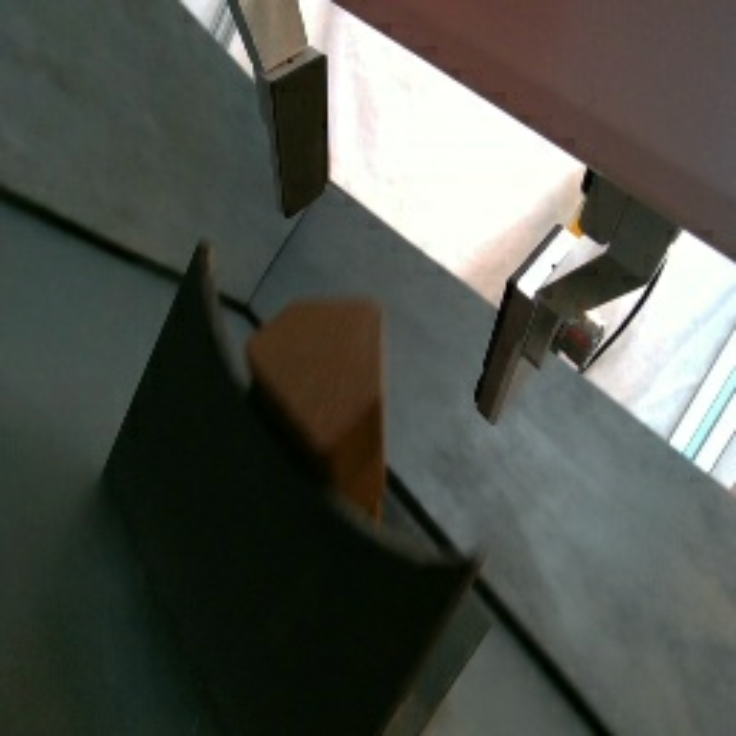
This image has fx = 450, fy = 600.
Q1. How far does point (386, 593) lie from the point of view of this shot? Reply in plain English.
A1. 10.3 centimeters or so.

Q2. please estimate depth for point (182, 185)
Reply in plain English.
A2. It's roughly 39.8 centimeters from the lens.

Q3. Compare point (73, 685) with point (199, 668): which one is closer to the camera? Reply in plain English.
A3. Point (73, 685) is nearer the lens.

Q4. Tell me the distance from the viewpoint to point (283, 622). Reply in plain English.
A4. Maybe 11.7 centimeters.

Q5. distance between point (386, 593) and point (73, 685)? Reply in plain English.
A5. Somewhere around 7.7 centimeters.

